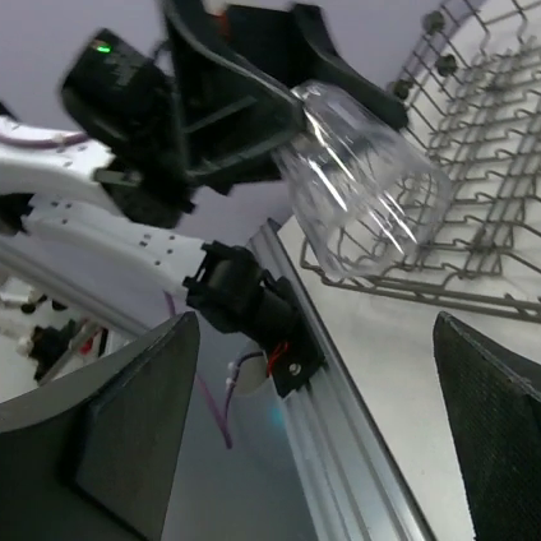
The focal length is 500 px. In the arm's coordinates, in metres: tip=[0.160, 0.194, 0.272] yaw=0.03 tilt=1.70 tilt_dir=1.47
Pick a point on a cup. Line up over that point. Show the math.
Cup: pixel (365, 190)
Going straight down, the gripper lands: right of the image
Error right in the image ≈ 0.016 m, after correcting for the viewing angle (in raw pixels, the point is left of the landing spot)
Error up in the image ≈ 0.058 m
Image right, in the arm's axes = (cos(yaw), sin(yaw)) = (cos(0.03), sin(0.03)) = (1.000, 0.030)
Image up, in the arm's axes = (-sin(yaw), cos(yaw)) = (-0.030, 1.000)
Move = error right × image right + error up × image up = 0.016 × (1.000, 0.030) + 0.058 × (-0.030, 1.000) = (0.014, 0.058) m
Goal = tip + move = (0.160, 0.194) + (0.014, 0.058) = (0.174, 0.252) m
Distance to move = √(0.014² + 0.058²) = 0.060 m
Lined up before the move (within 0.02 m)? 0.060 ≥ 0.02, so no
